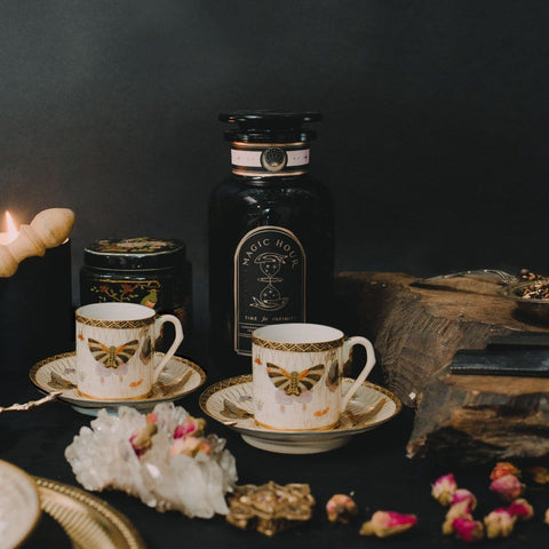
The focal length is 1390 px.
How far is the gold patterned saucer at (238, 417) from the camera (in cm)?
90.2
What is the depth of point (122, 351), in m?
0.92
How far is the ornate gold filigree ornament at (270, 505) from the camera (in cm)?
78.8
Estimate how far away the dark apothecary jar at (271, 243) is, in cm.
101.0
